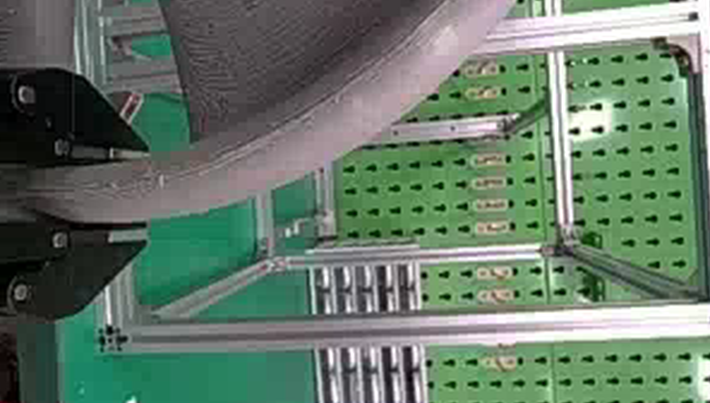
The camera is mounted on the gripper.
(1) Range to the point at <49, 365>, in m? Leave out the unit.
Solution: 0.337
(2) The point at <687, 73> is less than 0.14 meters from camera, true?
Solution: no
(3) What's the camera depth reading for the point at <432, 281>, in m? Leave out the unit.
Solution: 1.168
